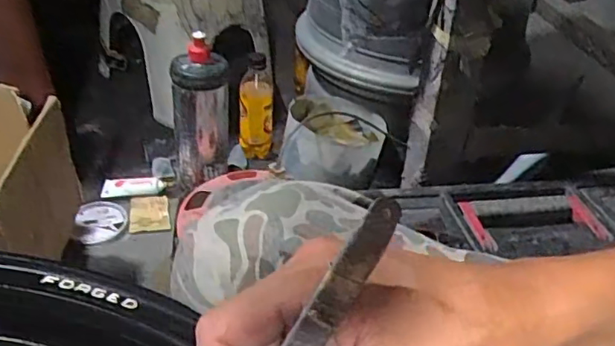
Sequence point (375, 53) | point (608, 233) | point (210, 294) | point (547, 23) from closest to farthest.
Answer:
1. point (210, 294)
2. point (608, 233)
3. point (375, 53)
4. point (547, 23)

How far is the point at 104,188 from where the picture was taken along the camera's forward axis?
0.876 meters

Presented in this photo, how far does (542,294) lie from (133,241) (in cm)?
68.8

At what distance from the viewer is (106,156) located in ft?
3.124

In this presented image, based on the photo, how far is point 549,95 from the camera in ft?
3.492

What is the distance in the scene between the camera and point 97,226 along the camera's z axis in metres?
0.823

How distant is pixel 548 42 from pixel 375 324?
1.291 meters

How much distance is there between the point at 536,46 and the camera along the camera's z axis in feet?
4.267

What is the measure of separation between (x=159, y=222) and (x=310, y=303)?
0.675 m

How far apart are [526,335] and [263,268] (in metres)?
0.123

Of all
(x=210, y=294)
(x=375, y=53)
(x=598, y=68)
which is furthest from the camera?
(x=598, y=68)

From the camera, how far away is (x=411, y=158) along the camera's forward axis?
74.7cm

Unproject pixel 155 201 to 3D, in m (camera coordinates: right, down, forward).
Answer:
(-0.229, 0.043, 0.869)

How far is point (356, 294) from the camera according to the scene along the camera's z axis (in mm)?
203

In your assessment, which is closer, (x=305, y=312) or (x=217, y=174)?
(x=305, y=312)

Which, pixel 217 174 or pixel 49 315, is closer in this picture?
pixel 49 315

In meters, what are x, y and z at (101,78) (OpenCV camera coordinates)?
(-0.394, -0.180, 1.098)

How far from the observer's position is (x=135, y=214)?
33.55 inches

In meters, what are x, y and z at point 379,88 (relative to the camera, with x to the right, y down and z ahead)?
(0.108, -0.127, 0.861)

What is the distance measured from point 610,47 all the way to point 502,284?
1.254m

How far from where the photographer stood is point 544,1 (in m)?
1.495

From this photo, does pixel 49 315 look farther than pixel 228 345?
Yes

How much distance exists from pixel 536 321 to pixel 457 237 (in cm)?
39.3
